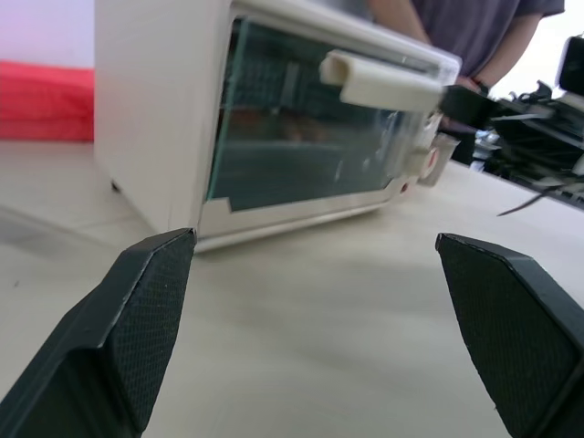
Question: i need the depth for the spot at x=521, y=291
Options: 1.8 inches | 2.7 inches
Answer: 2.7 inches

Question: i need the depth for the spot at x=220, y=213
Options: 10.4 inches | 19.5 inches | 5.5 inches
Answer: 10.4 inches

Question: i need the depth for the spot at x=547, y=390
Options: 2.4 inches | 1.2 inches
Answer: 2.4 inches

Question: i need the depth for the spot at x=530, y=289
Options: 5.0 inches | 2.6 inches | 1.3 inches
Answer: 2.6 inches

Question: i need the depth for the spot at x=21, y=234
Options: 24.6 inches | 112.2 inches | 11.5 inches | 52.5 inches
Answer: 11.5 inches

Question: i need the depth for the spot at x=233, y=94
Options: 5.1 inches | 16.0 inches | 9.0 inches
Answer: 9.0 inches

